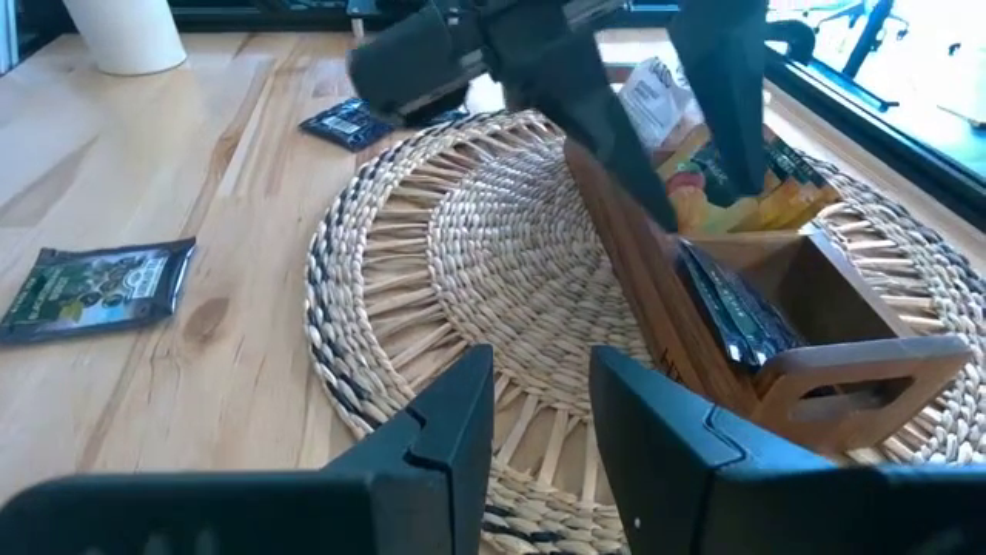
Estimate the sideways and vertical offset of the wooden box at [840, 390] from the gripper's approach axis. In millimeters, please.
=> Right by 108mm, down by 42mm
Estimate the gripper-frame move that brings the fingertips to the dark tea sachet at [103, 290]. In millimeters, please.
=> Left by 213mm, down by 38mm, forward by 137mm
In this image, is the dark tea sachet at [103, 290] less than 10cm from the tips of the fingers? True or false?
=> False
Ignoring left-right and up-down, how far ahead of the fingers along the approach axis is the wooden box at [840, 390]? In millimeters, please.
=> About 54mm
